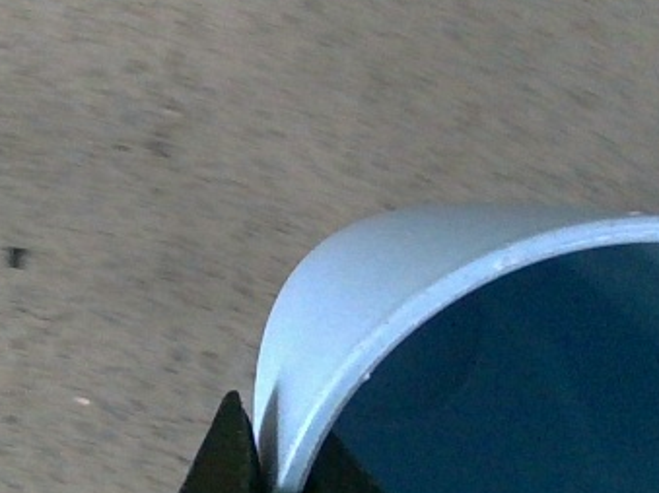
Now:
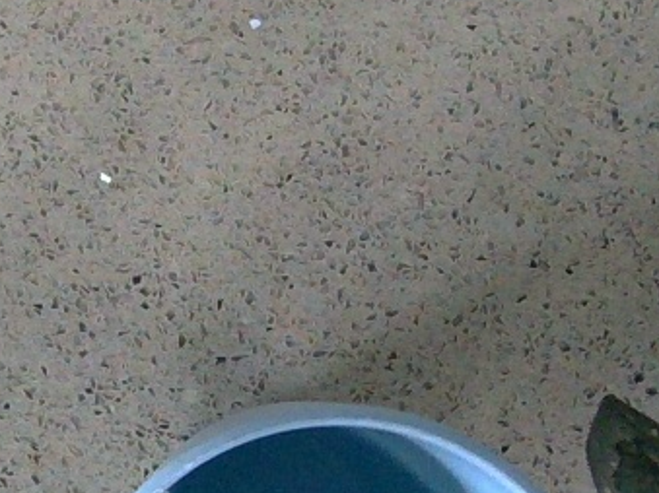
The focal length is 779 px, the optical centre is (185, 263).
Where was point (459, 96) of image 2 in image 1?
out of view
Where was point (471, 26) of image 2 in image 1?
out of view
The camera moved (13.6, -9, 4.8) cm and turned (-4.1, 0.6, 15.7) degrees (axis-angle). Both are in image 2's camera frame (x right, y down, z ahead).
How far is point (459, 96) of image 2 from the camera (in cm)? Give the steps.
In image 1: out of view, so can't triangulate
Estimated depth ≈ 21.9 cm
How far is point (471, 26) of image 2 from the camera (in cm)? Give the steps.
In image 1: out of view, so can't triangulate
Estimated depth ≈ 22.1 cm
